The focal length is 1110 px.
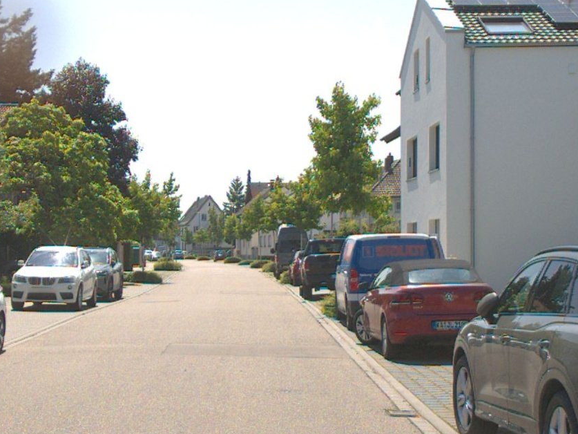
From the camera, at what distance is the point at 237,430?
394 inches

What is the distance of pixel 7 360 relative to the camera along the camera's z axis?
55.2ft

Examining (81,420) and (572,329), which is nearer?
(572,329)

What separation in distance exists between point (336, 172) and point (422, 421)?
16.9m

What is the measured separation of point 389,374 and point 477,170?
64.1 feet

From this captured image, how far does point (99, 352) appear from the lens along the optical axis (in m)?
17.8

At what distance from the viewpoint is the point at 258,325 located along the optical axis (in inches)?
927

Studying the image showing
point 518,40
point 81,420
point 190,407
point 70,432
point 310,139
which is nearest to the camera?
point 70,432

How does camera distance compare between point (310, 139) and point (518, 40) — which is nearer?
point (310, 139)

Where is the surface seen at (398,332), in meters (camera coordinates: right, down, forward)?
(1.58, 1.60, 16.38)

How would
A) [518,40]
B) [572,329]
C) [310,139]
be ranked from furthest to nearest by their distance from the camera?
[518,40] → [310,139] → [572,329]

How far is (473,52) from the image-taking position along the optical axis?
3371cm

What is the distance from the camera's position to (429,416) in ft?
37.4

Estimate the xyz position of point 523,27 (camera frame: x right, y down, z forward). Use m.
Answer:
(7.19, -5.53, 35.12)

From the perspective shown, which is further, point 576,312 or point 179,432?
point 179,432

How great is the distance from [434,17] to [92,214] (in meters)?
19.9

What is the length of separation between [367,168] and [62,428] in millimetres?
18124

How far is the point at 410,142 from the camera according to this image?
135 ft

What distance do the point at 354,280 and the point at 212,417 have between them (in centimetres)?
1180

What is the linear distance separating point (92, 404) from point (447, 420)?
12.3 feet

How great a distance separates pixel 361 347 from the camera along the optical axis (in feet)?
61.7

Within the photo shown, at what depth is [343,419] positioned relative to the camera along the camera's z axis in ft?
36.0

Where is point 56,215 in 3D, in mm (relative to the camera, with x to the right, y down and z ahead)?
(-10345, -84, 49016)
